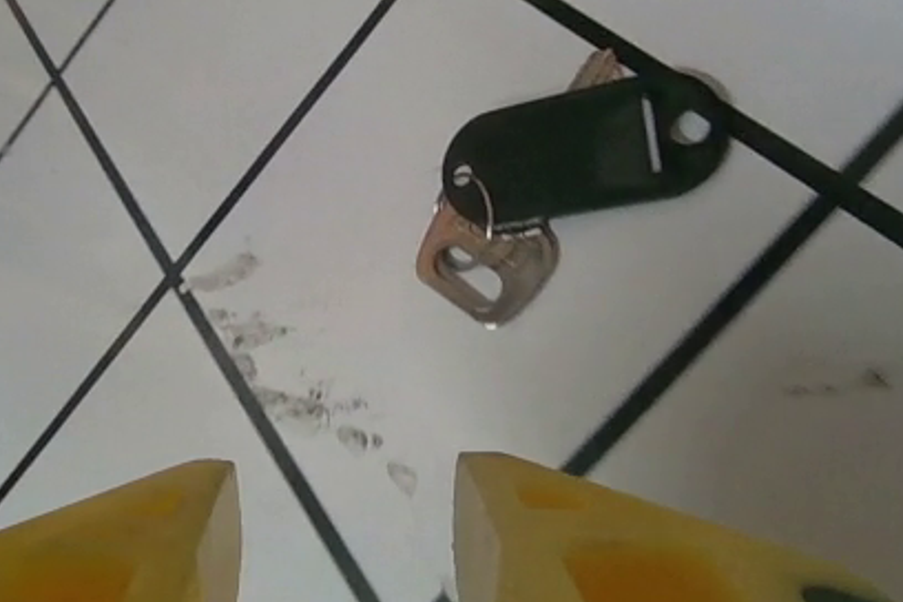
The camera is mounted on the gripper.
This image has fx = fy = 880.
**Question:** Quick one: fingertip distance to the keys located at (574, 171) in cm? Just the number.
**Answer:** 7.8

